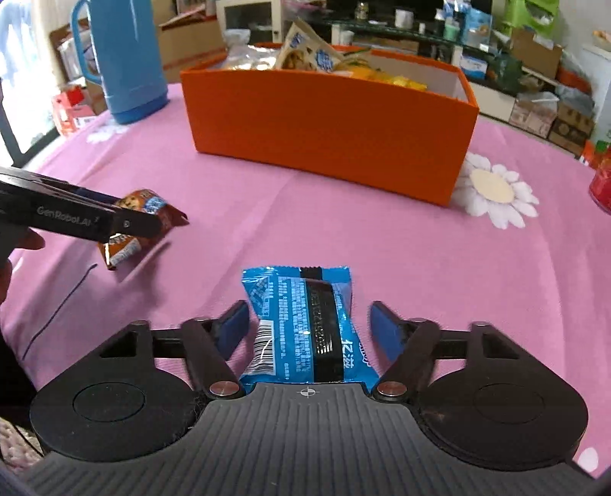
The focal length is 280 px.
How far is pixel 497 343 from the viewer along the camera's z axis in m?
0.073

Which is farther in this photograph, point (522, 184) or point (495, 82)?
point (495, 82)

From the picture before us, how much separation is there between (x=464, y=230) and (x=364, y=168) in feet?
0.365

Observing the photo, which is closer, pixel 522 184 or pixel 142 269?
pixel 142 269

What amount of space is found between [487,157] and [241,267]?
1.164 ft

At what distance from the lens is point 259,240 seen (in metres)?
0.231

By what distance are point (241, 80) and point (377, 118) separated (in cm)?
13.1

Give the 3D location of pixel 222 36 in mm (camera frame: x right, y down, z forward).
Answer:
(-561, -1276, 1339)

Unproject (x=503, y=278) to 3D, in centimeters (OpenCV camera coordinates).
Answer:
(16.2, 2.9, 20.3)

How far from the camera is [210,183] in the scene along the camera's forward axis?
286 millimetres

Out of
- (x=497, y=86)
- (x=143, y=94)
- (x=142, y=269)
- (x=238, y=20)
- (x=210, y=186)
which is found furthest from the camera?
(x=238, y=20)

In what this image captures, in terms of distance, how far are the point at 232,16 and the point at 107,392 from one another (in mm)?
2070

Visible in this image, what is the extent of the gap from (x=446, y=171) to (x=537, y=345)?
0.546 feet

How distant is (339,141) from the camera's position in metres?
0.244

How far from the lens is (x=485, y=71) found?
3.310 feet

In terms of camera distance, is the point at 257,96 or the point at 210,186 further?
the point at 210,186

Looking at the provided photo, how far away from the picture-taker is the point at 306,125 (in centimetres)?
24.4

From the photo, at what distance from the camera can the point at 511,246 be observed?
227 millimetres

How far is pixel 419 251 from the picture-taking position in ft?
0.732

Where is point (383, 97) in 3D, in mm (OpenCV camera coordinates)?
(56, -116, 199)

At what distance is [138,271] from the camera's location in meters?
0.208

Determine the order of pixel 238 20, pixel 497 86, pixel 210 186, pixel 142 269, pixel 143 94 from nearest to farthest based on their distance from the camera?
pixel 142 269
pixel 210 186
pixel 143 94
pixel 497 86
pixel 238 20

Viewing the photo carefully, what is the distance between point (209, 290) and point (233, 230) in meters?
0.061
